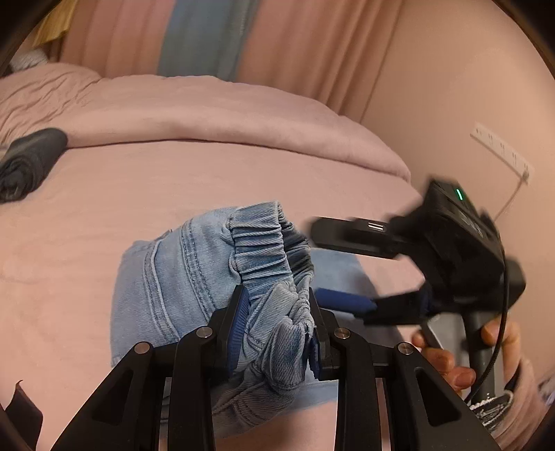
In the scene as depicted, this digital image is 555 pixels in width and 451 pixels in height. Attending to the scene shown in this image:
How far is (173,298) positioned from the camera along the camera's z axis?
0.349 feet

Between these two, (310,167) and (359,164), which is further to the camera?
(359,164)

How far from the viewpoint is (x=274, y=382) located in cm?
7.9

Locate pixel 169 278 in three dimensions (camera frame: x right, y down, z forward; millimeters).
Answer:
(-63, 25, 113)

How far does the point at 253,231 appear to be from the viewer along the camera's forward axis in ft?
0.38

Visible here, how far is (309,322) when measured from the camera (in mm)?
85

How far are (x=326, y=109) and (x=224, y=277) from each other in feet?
3.77

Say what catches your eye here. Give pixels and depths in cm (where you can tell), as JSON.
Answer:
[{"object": "rolled pink duvet", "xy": [208, 114], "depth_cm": 45.1}, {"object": "power strip", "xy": [500, 152]}, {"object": "dark folded garment", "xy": [27, 163]}]

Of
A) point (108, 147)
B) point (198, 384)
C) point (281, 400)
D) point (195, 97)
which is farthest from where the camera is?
point (195, 97)

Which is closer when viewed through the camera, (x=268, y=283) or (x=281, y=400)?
(x=281, y=400)

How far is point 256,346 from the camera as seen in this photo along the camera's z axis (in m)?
0.09

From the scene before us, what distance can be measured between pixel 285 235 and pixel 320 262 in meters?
0.17

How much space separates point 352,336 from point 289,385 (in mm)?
36

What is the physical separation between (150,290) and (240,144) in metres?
0.48

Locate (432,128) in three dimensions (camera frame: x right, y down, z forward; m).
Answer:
(0.821, -0.571, 0.803)

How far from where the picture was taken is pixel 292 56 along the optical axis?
907 millimetres

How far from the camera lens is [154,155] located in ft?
1.26

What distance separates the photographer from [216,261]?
114 millimetres
